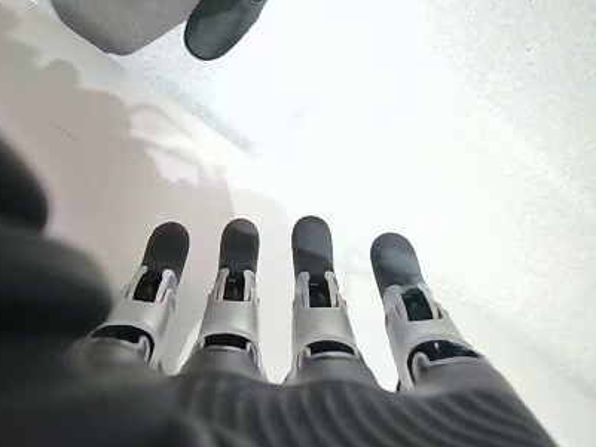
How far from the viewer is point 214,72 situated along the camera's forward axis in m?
0.565

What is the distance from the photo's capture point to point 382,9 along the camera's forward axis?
57.7 cm

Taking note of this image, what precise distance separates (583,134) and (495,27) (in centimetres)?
19.8

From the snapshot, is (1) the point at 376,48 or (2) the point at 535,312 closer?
(1) the point at 376,48

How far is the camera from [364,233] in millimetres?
662

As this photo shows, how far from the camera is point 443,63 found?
607 millimetres

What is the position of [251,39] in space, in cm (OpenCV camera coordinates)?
(-5.9, -23.1, 56.1)

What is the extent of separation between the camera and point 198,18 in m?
0.523

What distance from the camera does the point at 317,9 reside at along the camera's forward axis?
1.851 feet

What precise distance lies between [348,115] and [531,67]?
24.1 centimetres

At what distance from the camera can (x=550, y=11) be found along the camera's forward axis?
609 mm

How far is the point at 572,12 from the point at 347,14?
0.936 feet

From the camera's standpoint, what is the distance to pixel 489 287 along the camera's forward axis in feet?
2.359

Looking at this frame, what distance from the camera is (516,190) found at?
678mm

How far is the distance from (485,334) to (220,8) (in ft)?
1.881

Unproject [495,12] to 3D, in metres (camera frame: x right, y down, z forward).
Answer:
(0.242, -0.262, 0.599)

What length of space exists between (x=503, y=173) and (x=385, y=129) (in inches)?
7.16

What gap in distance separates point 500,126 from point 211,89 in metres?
0.391

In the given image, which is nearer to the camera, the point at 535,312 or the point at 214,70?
the point at 214,70

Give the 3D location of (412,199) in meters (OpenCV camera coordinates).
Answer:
(0.159, -0.033, 0.658)
